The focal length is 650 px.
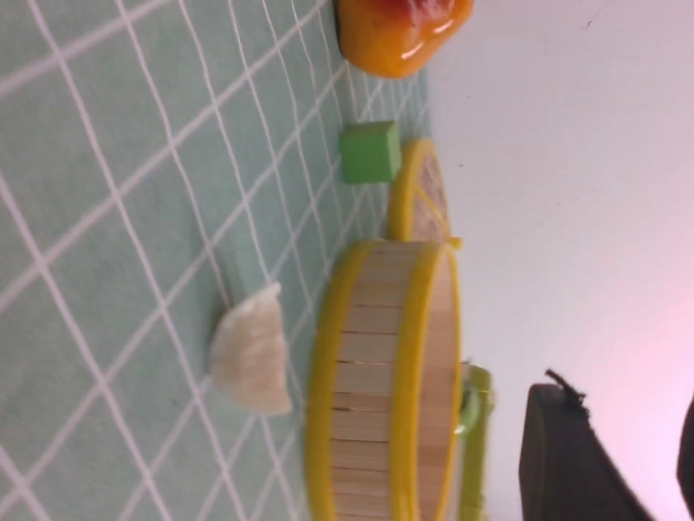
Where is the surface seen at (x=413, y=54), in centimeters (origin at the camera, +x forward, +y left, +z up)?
(42.0, -4.3, 13.2)

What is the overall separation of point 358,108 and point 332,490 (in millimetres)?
255

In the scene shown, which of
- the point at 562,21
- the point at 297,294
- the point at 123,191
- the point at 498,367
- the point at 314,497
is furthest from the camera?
the point at 498,367

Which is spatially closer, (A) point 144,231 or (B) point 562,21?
(A) point 144,231

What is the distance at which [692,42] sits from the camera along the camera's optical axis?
67.6 centimetres

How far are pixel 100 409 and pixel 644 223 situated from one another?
0.718m

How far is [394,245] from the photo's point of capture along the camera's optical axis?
0.441m

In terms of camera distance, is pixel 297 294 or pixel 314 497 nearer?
pixel 297 294

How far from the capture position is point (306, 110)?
14.26 inches

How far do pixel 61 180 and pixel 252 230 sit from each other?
12.0cm

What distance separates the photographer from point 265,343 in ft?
1.009

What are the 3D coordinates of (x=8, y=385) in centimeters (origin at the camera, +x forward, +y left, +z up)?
(16.2, 8.2, -3.0)

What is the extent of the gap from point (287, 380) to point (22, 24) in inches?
8.55

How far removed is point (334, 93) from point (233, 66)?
0.140 meters

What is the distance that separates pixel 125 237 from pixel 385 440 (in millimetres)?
216

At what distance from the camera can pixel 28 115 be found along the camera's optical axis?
0.552 feet

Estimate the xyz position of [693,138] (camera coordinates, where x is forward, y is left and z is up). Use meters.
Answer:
(0.714, -0.385, 0.136)

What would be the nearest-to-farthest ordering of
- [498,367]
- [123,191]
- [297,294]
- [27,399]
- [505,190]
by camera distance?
[27,399] < [123,191] < [297,294] < [505,190] < [498,367]

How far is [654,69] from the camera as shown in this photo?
0.697m

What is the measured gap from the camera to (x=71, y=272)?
18.3 cm

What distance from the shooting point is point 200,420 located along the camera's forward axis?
0.253 m

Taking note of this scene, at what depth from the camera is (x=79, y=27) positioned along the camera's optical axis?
0.616 feet

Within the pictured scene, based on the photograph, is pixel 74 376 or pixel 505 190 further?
pixel 505 190
